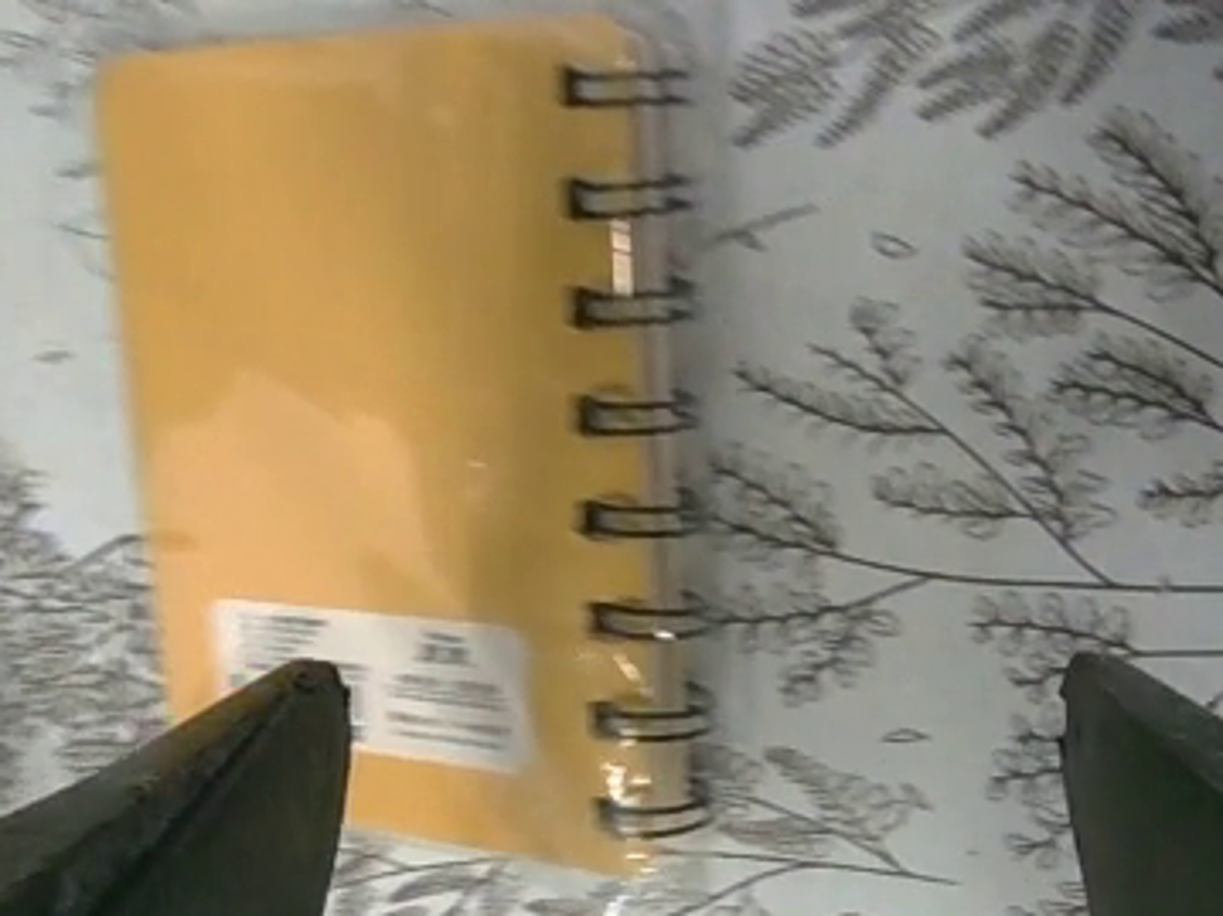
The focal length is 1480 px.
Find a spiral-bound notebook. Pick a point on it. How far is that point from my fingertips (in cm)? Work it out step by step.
Where the fingertips would meet: at (700, 695), depth ≈ 14.9 cm
Spiral-bound notebook: at (390, 192), depth ≈ 18.1 cm
Forward = object depth − fingertip depth = 18.1 − 14.9 = 3.2 cm
Right of the fingertips ≈ -3.8 cm
Down from the fingertips ≈ -5.8 cm
Straight-line distance = √(forward² + right² + down²) = √(3.2² + (-3.8)² + (-5.8)²) = 7.6 cm
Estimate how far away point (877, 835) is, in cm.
18.9
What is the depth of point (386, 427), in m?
0.189
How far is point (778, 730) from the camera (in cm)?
19.1
